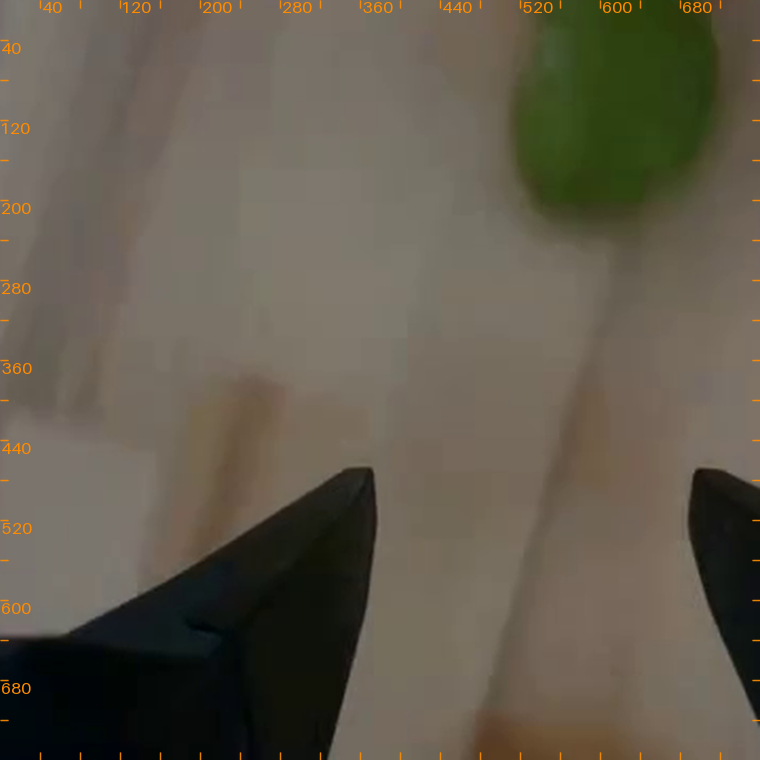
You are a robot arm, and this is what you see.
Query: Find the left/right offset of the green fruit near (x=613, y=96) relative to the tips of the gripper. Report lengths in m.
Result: right by 0.016m
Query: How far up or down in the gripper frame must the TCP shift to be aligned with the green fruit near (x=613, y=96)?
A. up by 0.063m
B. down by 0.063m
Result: A.
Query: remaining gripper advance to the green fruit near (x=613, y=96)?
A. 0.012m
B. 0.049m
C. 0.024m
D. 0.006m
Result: B.
